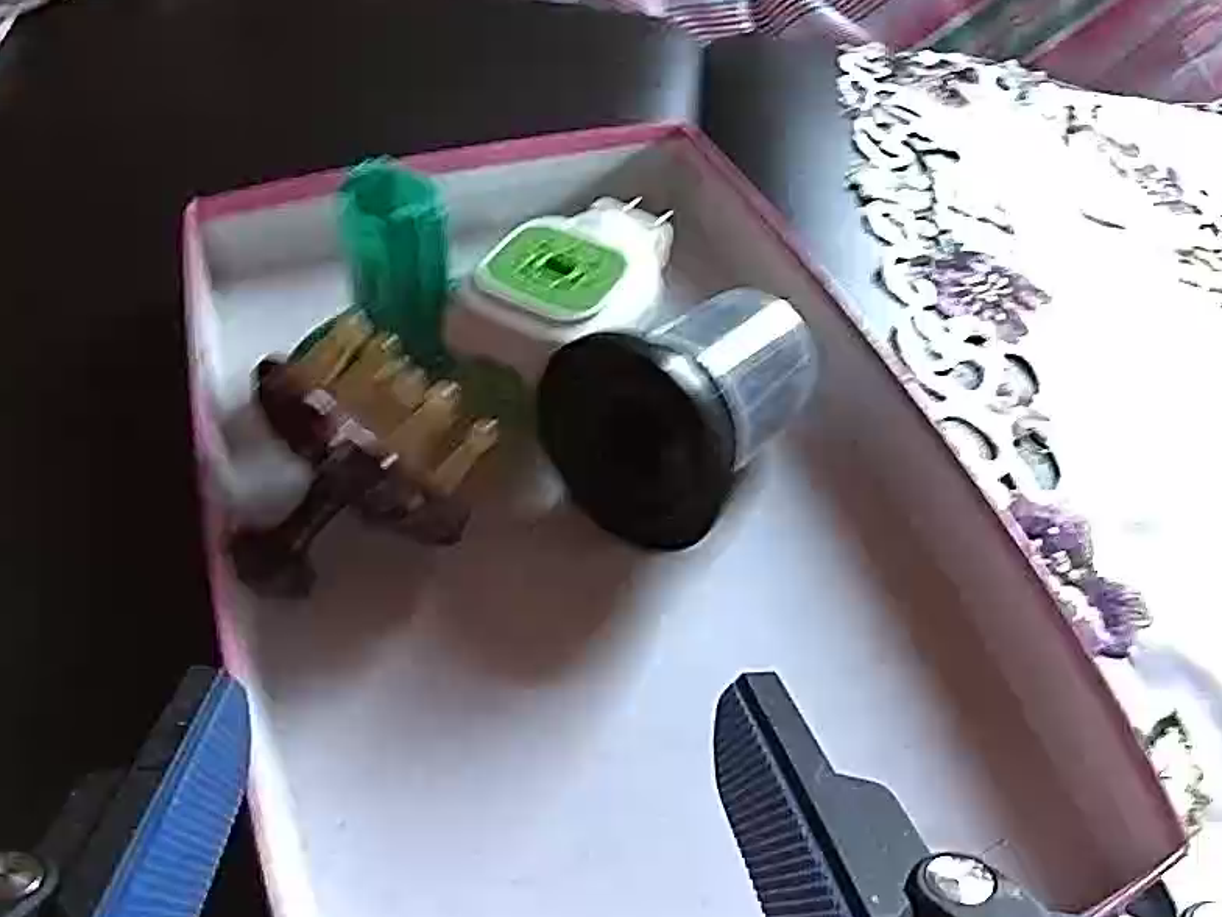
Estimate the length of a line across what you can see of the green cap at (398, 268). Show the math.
Real size ≈ 2.9 cm
Edges: (349, 271), (449, 266)
Size in pixels = √((449 - 349)² + (271 - 266)²) = 100 px
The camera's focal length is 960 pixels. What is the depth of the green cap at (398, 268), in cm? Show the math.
Distance = focal length × real size / size in pixels = 960 × 2.9 / 100 = 27.8 cm
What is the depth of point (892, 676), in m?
0.22
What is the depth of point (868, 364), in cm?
26.5
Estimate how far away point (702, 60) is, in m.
0.47
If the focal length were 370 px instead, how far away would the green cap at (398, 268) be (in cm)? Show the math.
Distance = focal length × real size / size in pixels = 370 × 2.9 / 100 = 10.7 cm
